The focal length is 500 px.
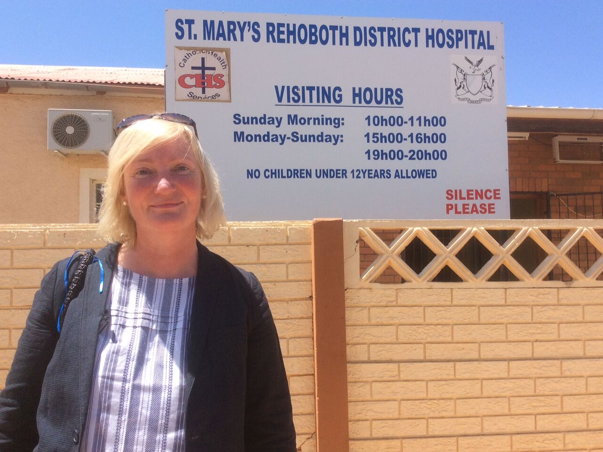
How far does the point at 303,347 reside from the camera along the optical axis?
293cm

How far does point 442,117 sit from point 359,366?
2311mm

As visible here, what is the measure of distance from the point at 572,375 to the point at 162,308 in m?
2.76

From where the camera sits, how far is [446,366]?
9.85 ft

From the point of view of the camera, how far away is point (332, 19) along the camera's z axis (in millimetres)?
4067

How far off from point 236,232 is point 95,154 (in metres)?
3.62

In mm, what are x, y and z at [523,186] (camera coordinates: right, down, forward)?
(2671, -475, 5978)

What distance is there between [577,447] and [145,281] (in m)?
2.99

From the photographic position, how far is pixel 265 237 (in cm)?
295

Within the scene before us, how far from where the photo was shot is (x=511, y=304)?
3067 mm

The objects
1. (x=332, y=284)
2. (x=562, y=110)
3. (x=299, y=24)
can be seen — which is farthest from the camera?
(x=562, y=110)

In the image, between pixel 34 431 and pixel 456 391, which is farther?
pixel 456 391

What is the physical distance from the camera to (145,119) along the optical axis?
152cm

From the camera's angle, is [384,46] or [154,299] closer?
[154,299]

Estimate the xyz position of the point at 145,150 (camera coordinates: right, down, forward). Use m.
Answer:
(-0.45, -0.22, 1.44)

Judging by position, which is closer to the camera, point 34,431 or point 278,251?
point 34,431

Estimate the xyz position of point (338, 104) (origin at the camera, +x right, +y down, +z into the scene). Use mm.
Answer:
(304, -992, 4051)

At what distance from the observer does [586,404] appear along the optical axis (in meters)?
3.10

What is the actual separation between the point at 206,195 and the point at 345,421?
1.85 metres

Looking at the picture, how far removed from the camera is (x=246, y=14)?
155 inches

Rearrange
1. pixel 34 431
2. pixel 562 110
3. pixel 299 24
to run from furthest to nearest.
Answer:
pixel 562 110, pixel 299 24, pixel 34 431

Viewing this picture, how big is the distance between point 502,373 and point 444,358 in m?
0.37

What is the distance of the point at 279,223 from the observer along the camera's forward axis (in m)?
2.99
